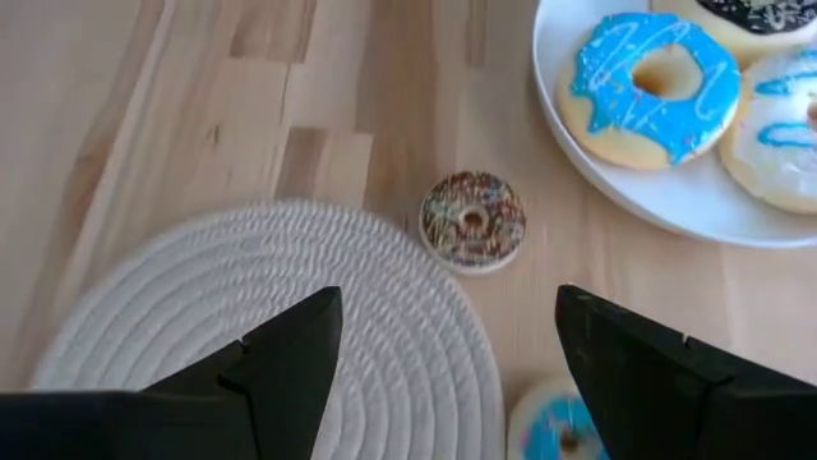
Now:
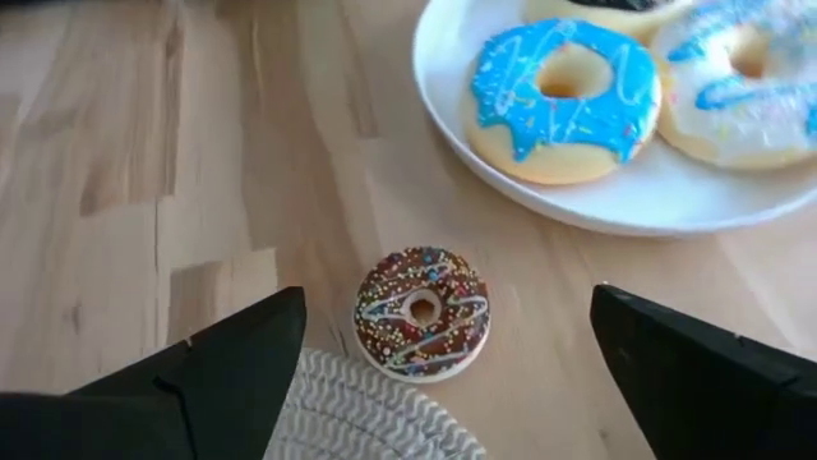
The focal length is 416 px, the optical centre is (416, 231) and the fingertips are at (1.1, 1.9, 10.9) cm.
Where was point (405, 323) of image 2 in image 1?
[459, 225]
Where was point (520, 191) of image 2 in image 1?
[580, 157]
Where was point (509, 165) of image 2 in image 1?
[581, 133]
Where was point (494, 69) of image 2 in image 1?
[602, 47]
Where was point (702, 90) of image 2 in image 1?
[770, 126]
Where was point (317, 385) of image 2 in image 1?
[382, 246]
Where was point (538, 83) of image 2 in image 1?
[633, 72]
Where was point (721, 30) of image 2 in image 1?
[814, 77]
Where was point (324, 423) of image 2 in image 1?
[380, 272]
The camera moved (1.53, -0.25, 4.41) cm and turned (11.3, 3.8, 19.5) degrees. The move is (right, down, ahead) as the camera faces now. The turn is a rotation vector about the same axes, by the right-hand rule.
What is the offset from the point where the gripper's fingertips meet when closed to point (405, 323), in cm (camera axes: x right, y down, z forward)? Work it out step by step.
In image 1: (459, 225)
Lens distortion: small
Corrected for the turn = (459, 225) rotated by (-11.3, -3.8, -19.5) degrees = (442, 297)
Disparity in x = 442 - 405 = 37 px
Pixels from centre = 442 - 416 = 26 px
Depth = (focal length × move right - pixels from centre × move ahead) / disparity = (416 × 1.53 - 26 × 4.41) / 37 = (636.48 - 114.66) / 37 = 521.82 / 37 = 14.1 cm
Right of the camera = (x - centre x) × depth / focal length = (405 - 416) × 14.1 / 416 = -0.4 cm
Down from the camera = (y - centre y) × depth / focal length = (323 - 231) × 14.1 / 416 = 3.1 cm
From the fingertips = (right, down, depth) - fingertips = (-0.4, 3.1, 14.1) - (1.1, 1.9, 10.9) = (-1.5, 1.2, 3.2) cm
Would closing now pinch that exact spot? no
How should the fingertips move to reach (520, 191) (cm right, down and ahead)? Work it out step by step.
In image 1: (580, 157)
Lens distortion: small
Corrected for the turn = (580, 157) rotated by (-11.3, -3.8, -19.5) degrees = (527, 196)
Disparity in x = 527 - 520 = 7 px, too small to triangulate
Estimated depth ≈ 16.1 cm
Right of the camera = (x - centre x) × depth / focal length = (520 - 416) × 16.1 / 416 = 4.0 cm
Down from the camera = (y - centre y) × depth / focal length = (191 - 231) × 16.1 / 416 = -1.5 cm
From the fingertips = (right, down, depth) - fingertips = (4.0, -1.5, 16.1) - (1.1, 1.9, 10.9) = (2.9, -3.4, 5.2) cm
Would closing now pinch that exact spot? no
